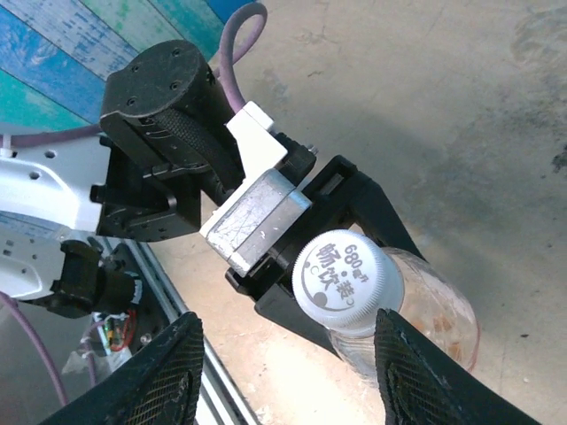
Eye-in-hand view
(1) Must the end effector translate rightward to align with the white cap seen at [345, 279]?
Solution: yep
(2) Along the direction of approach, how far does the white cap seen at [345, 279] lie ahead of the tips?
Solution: approximately 13 mm
